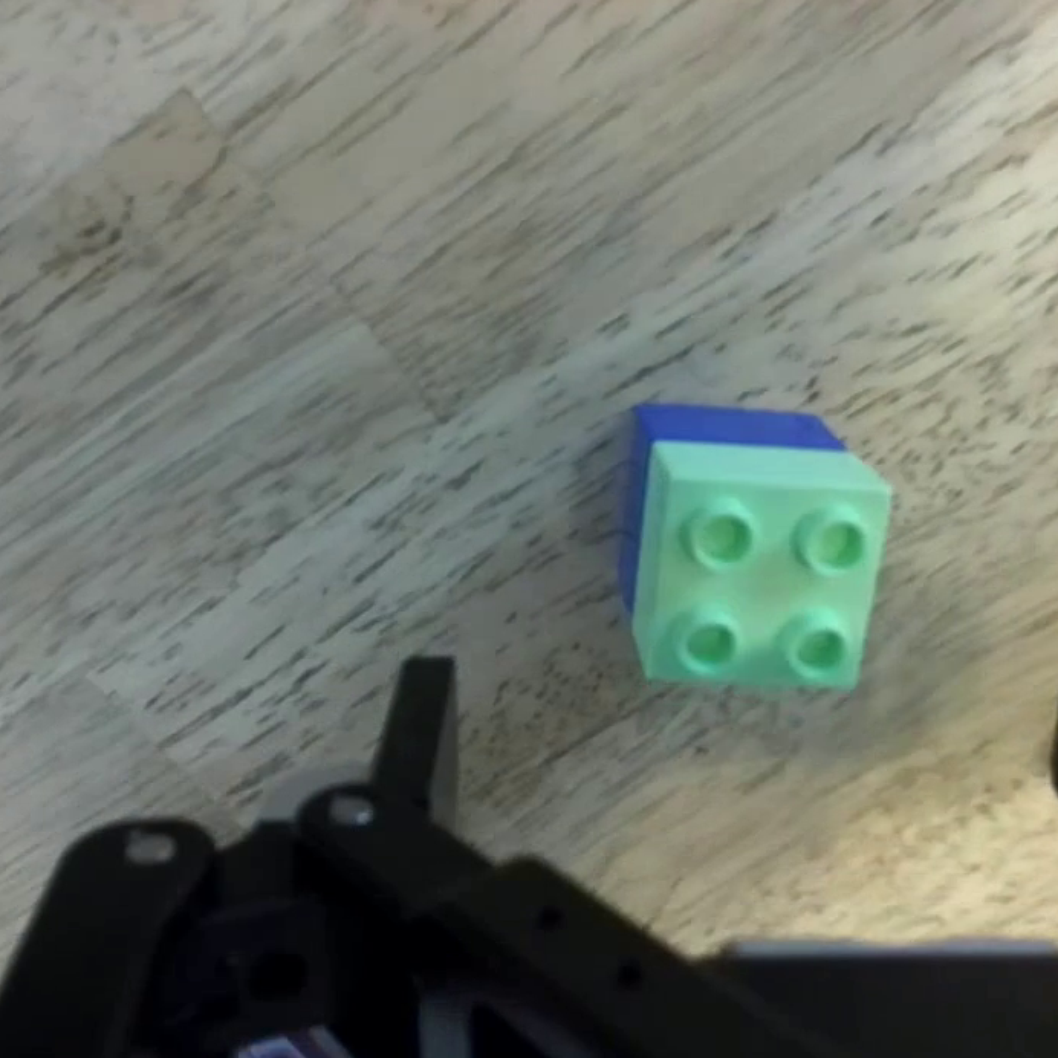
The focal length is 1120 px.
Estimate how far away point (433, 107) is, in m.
0.164
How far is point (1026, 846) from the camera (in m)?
0.228
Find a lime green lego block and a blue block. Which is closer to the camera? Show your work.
Lime green lego block: at (765, 517), depth ≈ 15.2 cm
Blue block: at (662, 422), depth ≈ 17.4 cm
Comparison: 15.2 < 17.4
Closer: lime green lego block
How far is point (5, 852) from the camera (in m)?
0.217
